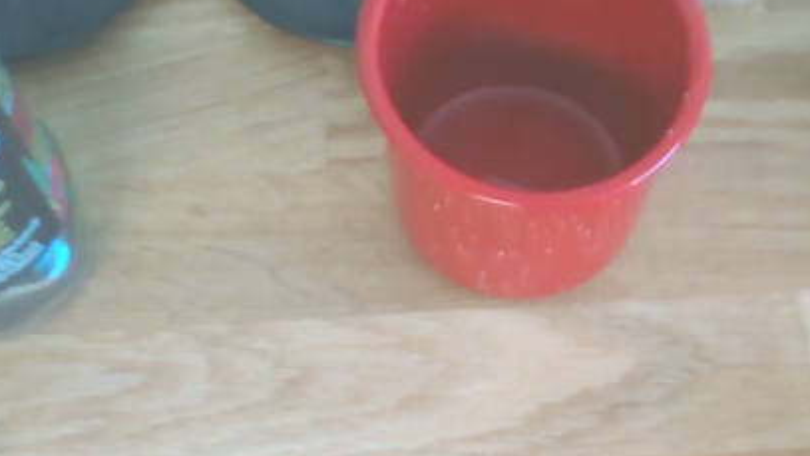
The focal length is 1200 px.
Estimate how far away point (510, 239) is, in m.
0.309
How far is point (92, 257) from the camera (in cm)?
36.0
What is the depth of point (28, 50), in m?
0.374
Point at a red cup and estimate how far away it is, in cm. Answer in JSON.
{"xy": [538, 60], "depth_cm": 36.0}
